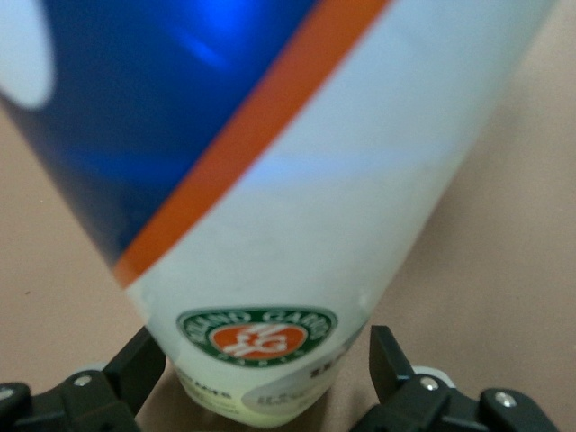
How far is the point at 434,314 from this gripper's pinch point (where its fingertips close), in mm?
94

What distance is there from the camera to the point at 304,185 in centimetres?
9.1

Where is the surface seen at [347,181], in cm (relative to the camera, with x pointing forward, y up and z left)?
(10.0, 1.1, -1.6)

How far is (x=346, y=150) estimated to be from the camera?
0.323ft

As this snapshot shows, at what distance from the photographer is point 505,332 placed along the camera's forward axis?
18.7 centimetres

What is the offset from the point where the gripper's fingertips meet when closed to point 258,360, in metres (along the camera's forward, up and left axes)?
(-0.078, 0.028, -0.002)

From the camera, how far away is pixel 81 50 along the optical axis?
9.3 cm

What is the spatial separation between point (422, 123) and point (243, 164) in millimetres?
101

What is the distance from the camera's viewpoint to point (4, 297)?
18.3 centimetres

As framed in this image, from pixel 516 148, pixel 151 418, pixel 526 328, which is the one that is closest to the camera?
pixel 151 418

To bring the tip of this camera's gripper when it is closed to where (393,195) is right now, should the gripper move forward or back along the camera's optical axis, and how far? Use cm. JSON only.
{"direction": "forward", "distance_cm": 2.0}

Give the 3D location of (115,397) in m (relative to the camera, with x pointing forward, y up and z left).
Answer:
(0.099, -0.051, 0.050)

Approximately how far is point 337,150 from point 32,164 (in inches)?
9.66

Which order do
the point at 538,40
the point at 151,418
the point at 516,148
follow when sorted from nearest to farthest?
the point at 151,418, the point at 516,148, the point at 538,40

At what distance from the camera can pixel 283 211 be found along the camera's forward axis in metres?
0.089

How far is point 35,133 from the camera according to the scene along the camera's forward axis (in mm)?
245

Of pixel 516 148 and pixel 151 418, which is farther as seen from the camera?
pixel 516 148

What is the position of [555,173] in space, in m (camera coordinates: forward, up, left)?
(0.272, 0.037, -0.209)

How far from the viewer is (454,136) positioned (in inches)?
9.97

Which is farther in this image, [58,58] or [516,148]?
[516,148]

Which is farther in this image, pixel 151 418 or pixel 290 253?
pixel 151 418

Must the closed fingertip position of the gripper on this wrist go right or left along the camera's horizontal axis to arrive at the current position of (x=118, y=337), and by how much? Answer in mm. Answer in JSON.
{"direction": "left", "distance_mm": 76}

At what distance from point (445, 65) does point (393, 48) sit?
0.054 metres

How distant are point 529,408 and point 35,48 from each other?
6.71 inches

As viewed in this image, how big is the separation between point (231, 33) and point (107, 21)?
0.032 meters

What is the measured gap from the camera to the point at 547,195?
25.5 centimetres

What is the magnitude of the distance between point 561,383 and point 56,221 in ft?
0.965
